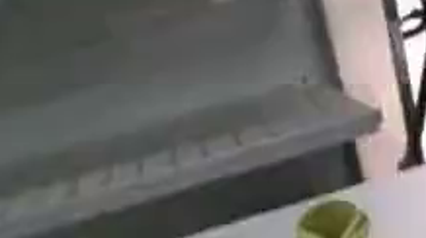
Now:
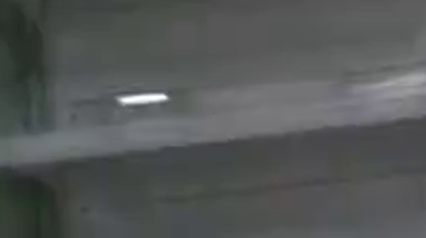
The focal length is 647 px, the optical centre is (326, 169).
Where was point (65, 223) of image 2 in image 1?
out of view
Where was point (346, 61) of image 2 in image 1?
out of view
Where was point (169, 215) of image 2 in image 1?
out of view
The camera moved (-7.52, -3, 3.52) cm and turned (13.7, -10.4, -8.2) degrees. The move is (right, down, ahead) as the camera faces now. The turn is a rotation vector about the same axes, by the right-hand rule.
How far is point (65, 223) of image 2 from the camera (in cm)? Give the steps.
Same point in image 1: out of view, so can't triangulate
Estimated depth ≈ 133.3 cm
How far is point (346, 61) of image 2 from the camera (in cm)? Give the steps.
Same point in image 1: out of view, so can't triangulate
Estimated depth ≈ 140.1 cm
